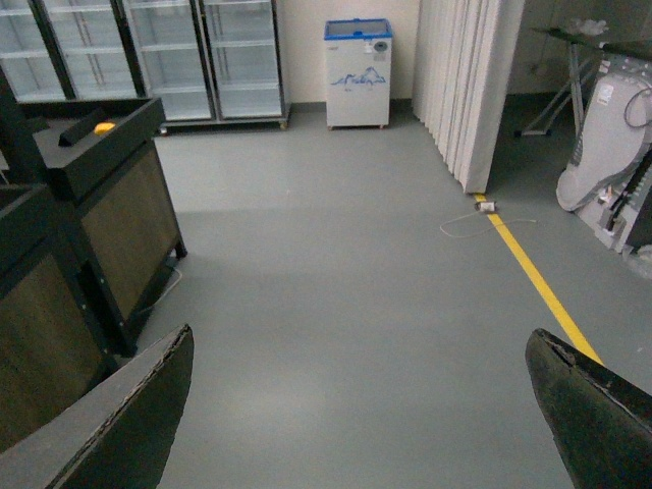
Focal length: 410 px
Distance from camera to the surface at (16, 278) minus distance to the surface at (132, 381): what is it?
781 mm.
Find the difference in distance from the camera, the surface at (28, 287) versus the surface at (553, 377).
My estimate is 795 mm.
From this vantage point, how far off is the surface at (180, 375)?
The depth is 90 mm.
